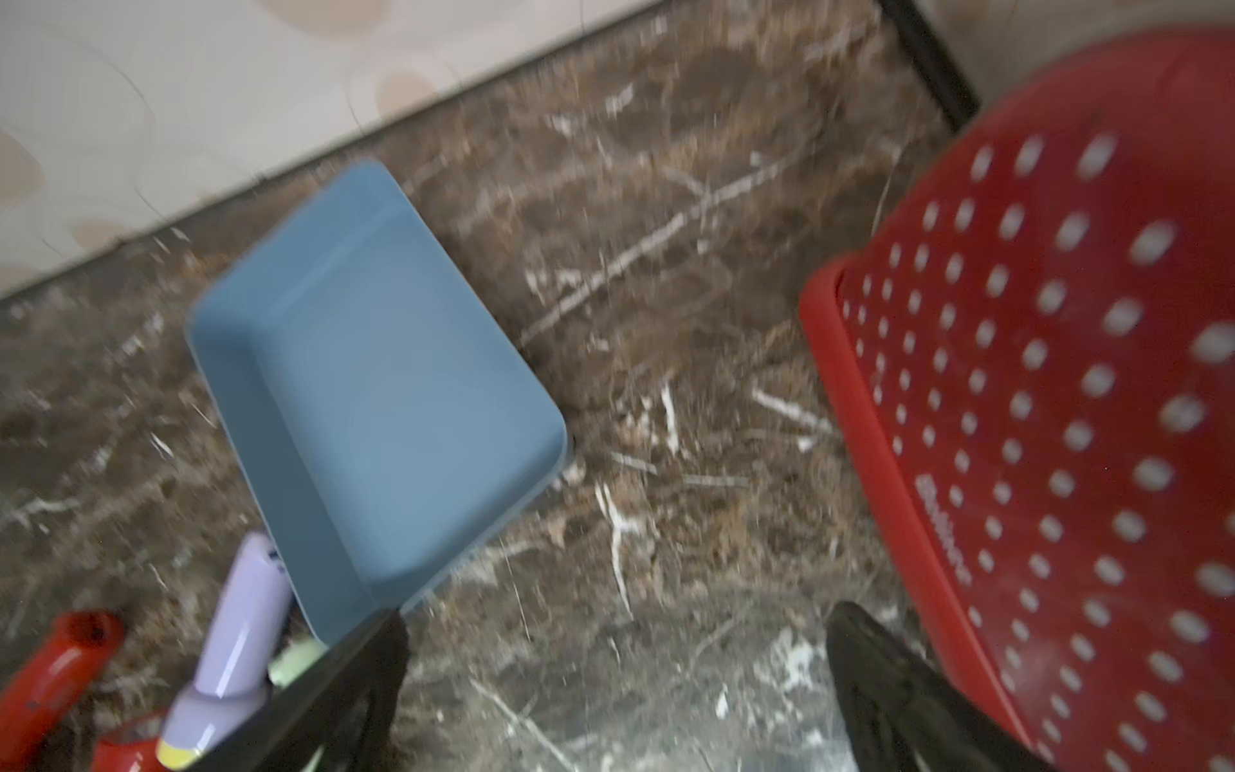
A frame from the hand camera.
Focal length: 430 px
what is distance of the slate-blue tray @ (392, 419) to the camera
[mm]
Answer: 312 mm.
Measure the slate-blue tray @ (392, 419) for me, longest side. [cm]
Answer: 26.4 cm.
